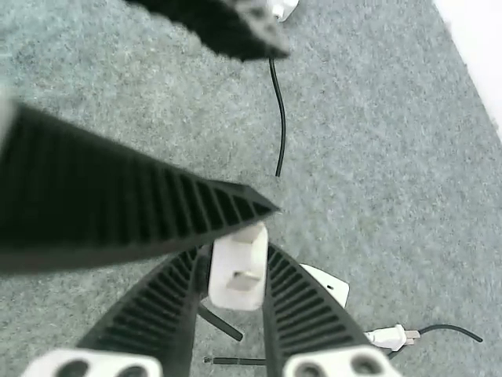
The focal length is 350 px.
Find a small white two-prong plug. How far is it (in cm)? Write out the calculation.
Pixel: (393, 338)
Edges: (391, 327), (396, 350)
Size in pixels = √((396 - 391)² + (350 - 327)²) = 24 px
Real size ≈ 2.0 cm
Depth = focal length · real size / size in pixels = 350 · 2.0 / 24 = 29.2 cm
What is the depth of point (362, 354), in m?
0.072
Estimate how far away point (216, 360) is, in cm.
24.2
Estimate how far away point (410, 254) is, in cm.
32.7
